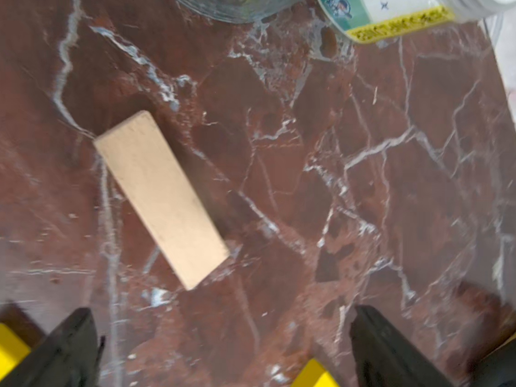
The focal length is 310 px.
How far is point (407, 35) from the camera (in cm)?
24.9
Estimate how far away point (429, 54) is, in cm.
26.4
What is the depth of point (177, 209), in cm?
16.2
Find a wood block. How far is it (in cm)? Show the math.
Pixel: (132, 148)
Edge pixels: (119, 124), (210, 272)
Size in the image = √((210 - 119)² + (272 - 124)²) = 174 px
Real size ≈ 9.0 cm
Distance from the camera = focal length · real size / size in the image = 310 · 9.0 / 174 = 16.0 cm
